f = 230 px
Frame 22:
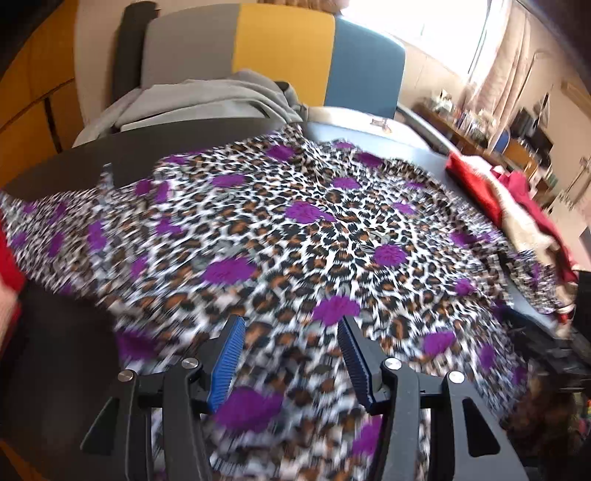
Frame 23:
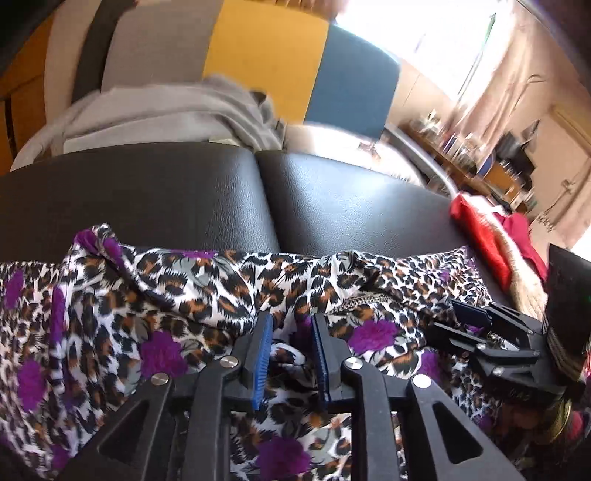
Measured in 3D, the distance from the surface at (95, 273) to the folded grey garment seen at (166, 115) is 43 centimeters.
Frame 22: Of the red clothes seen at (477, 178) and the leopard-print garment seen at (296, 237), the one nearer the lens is the leopard-print garment.
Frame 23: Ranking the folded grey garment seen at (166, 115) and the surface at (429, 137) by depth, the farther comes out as the surface at (429, 137).
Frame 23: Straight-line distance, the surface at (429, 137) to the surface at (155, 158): 147 centimeters.
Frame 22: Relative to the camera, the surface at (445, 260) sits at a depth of 20 centimeters.
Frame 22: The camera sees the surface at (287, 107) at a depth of 61 centimeters.
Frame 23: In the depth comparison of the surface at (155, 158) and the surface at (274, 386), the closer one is the surface at (274, 386).
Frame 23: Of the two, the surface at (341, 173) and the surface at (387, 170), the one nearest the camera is the surface at (341, 173).
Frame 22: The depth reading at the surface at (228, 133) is 34 centimeters.
